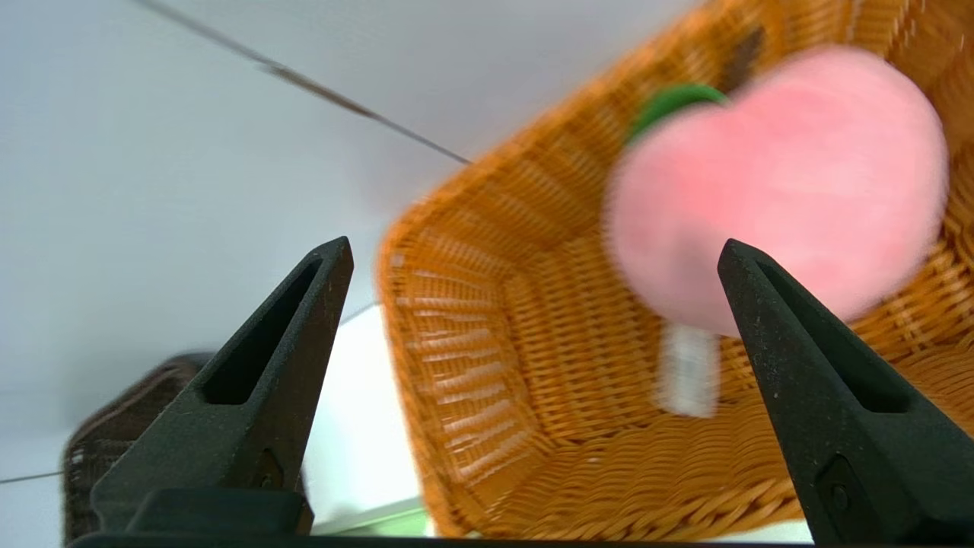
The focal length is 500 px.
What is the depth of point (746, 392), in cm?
24.9
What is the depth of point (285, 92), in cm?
20.4
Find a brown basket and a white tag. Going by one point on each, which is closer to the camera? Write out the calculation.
Brown basket: pixel (556, 459), depth ≈ 28.7 cm
White tag: pixel (688, 383), depth ≈ 25.7 cm
Compare the depths: 25.7 < 28.7
Closer to the camera: white tag
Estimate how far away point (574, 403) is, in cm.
29.8
